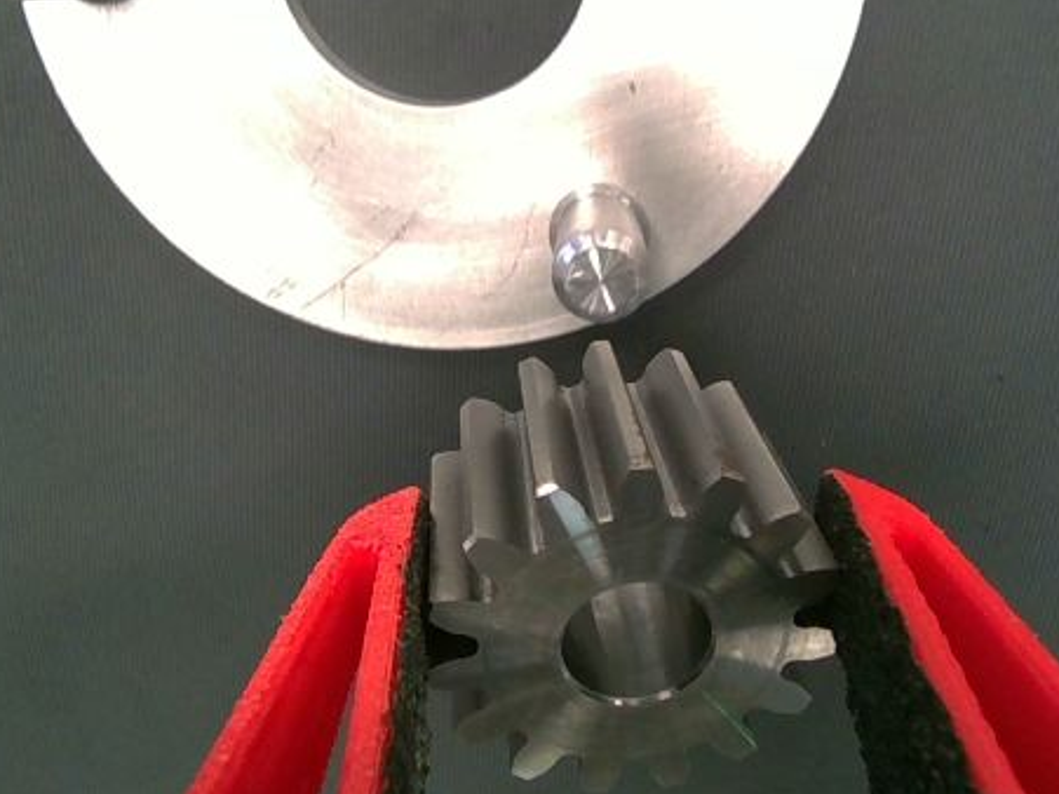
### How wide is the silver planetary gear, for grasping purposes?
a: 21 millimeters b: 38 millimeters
b

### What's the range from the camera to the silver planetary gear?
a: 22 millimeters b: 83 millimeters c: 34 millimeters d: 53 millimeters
b

